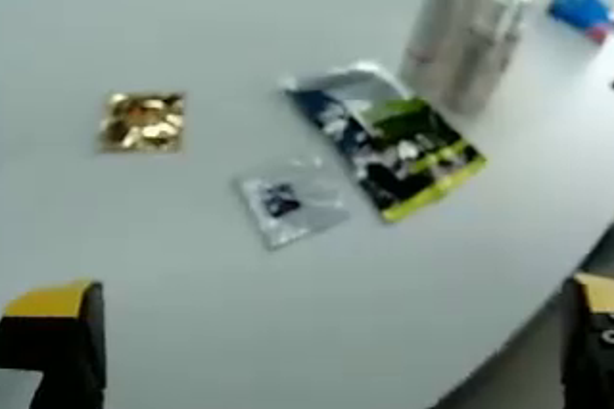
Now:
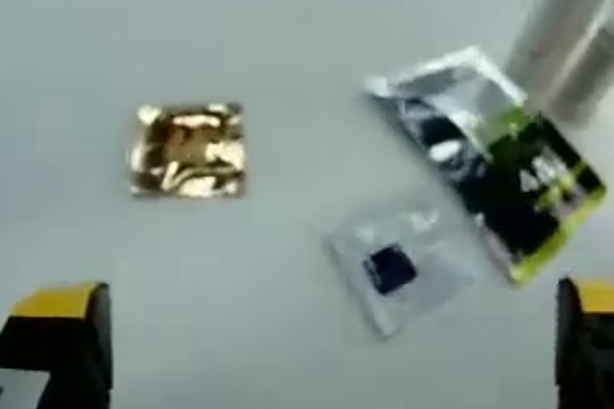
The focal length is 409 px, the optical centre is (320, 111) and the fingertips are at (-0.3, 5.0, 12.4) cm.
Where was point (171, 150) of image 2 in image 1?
[130, 121]
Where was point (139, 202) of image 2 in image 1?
[102, 157]
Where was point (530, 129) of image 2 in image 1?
[414, 114]
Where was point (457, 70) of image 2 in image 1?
[357, 73]
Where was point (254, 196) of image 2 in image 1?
[188, 152]
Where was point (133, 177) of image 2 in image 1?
[100, 137]
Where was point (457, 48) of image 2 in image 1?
[360, 58]
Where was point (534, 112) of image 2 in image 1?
[419, 103]
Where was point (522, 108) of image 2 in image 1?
[409, 100]
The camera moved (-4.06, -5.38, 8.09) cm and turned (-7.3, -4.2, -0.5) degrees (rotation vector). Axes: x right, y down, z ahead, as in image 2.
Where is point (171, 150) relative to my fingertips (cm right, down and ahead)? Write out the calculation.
Match in image 1: (130, 121)
Lens distortion: significant, but it mostly cancels in the depth
Without the rotation = (130, 121) rotated by (7.3, 4.2, 0.5) degrees = (165, 68)
Parallax in y = 68 - 150 = -82 px
Pixels from centre = 68 - 111 = -43 px
Depth = (focal length · move down - pixels from centre · move ahead) / parallax = (409 · (-5.38) - (-43) · 8.09) / (-82) = (-2200.42 - (-347.87)) / (-82) = -1852.55 / (-82) = 22.6 cm
Right of the camera ≈ -8.7 cm
Down from the camera ≈ 2.3 cm
From the fingertips = (right, down, depth) - fingertips = (-8.7, 2.3, 22.6) - (-0.3, 5.0, 12.4) = (-8.4, -2.7, 10.2) cm
Would the fingertips close on that exact spot? no
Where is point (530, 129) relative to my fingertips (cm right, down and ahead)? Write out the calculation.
Match in image 1: (414, 114)
Lens distortion: too large to triangulate
Depth ≈ 26.7 cm
Right of the camera ≈ 15.2 cm
Down from the camera ≈ 1.3 cm
From the fingertips = (right, down, depth) - fingertips = (15.2, 1.3, 26.7) - (-0.3, 5.0, 12.4) = (15.5, -3.7, 14.3) cm
Would the fingertips close on that exact spot? no
